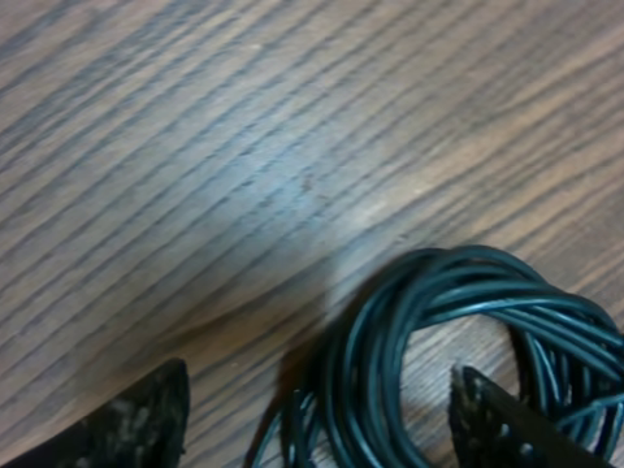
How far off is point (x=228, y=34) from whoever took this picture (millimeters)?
~145 millimeters.
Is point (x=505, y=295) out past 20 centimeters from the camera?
No.
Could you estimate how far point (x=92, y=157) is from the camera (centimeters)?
~13.7 centimeters.
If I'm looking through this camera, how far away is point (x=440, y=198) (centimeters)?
~15.0 centimeters.
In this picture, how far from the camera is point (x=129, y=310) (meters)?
~0.135 meters.
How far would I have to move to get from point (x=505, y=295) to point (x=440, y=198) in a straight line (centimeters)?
~4.1 centimeters.
